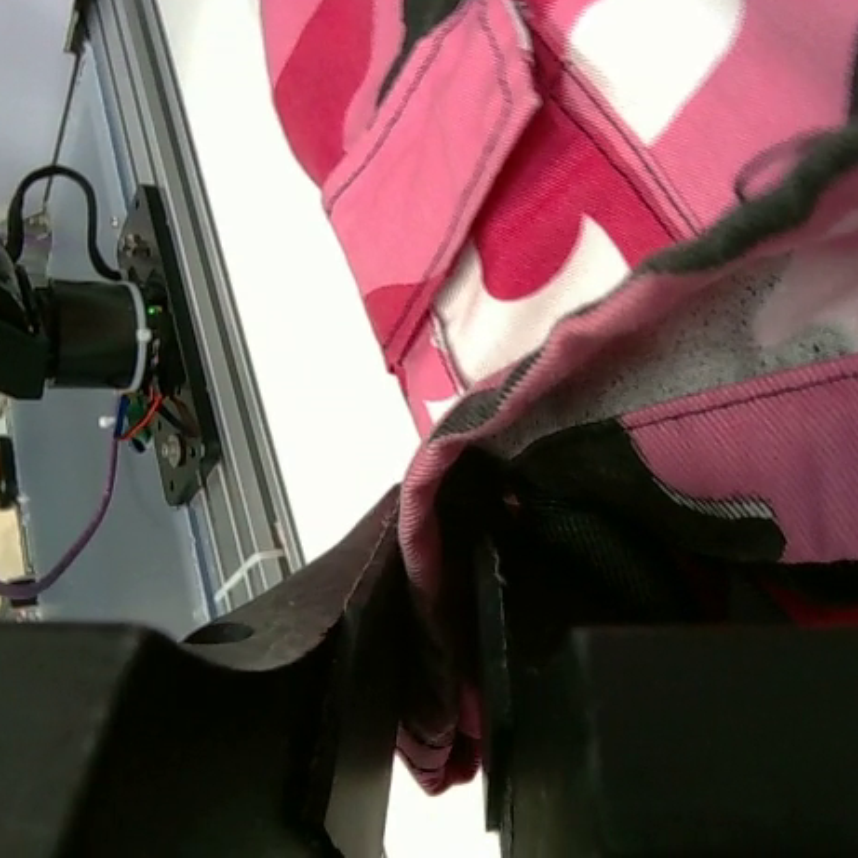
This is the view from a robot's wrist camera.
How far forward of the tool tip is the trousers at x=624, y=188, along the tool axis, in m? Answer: Around 0.064 meters to go.
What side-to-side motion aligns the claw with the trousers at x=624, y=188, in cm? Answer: From here, 4.0 centimeters right.
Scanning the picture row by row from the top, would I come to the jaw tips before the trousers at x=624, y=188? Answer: No.
